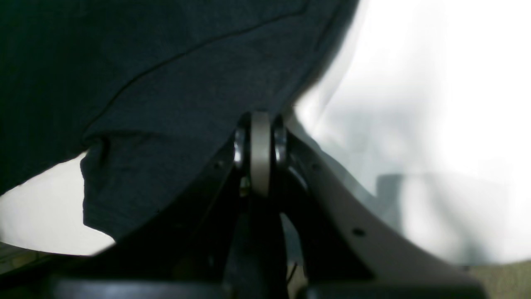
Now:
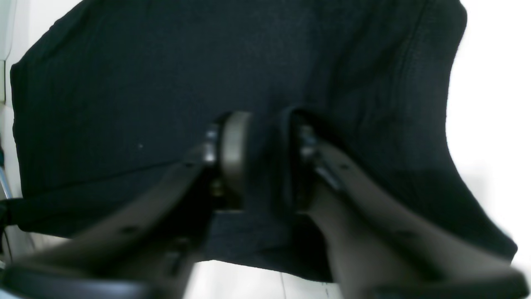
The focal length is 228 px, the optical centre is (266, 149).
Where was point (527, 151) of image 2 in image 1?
out of view
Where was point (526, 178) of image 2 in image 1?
out of view
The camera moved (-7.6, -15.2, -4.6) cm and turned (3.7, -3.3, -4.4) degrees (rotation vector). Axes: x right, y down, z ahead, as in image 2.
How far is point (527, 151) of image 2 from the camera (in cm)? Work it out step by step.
Match in image 1: out of view, so can't triangulate
Estimated depth ≈ 12.5 cm
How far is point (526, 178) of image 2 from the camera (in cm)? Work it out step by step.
Match in image 1: out of view, so can't triangulate
Estimated depth ≈ 12.6 cm
